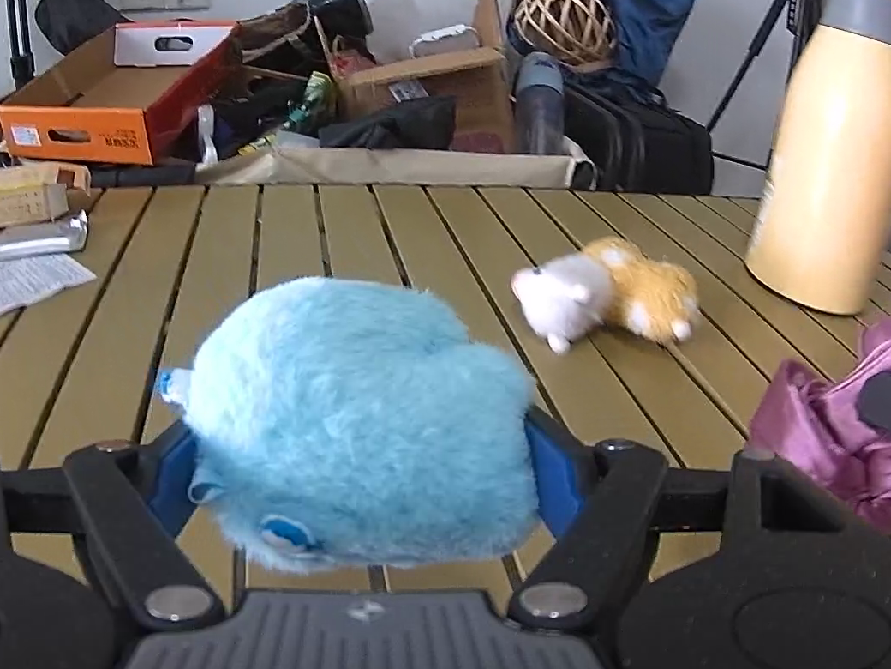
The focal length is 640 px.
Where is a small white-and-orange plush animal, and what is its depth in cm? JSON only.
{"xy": [606, 291], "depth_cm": 42.7}
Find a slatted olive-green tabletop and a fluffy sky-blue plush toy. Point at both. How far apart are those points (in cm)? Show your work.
Slatted olive-green tabletop: at (289, 244), depth ≈ 57.2 cm
Fluffy sky-blue plush toy: at (366, 424), depth ≈ 11.7 cm
Difference in the image plane ≈ 8.4 cm
Depth difference = 57.2 − 11.7 = 45.5 cm
Total distance = √(difference in the image plane² + depth difference²) = √(8.4² + 45.5²) = 46.3 cm
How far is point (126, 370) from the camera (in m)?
0.386
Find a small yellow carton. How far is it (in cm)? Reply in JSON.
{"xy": [6, 201], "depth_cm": 56.0}
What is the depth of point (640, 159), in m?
0.739
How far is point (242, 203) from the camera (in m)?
0.657
